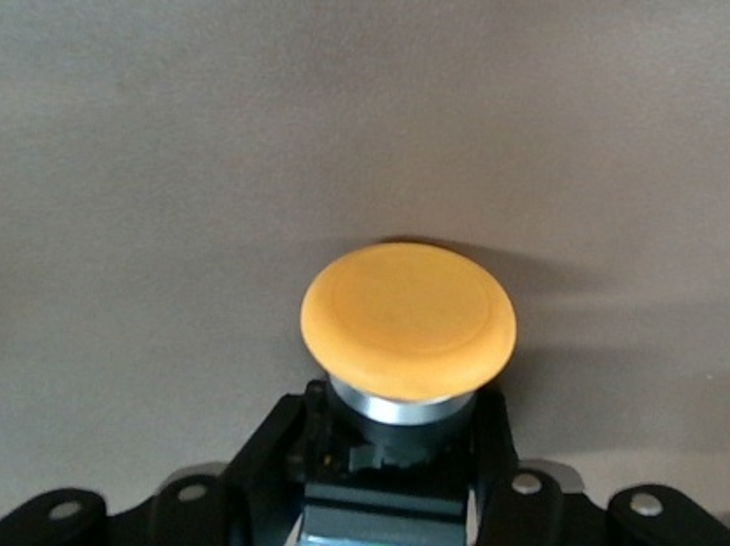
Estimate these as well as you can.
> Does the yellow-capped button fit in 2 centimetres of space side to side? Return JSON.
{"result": false}
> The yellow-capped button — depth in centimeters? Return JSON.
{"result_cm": 11.8}
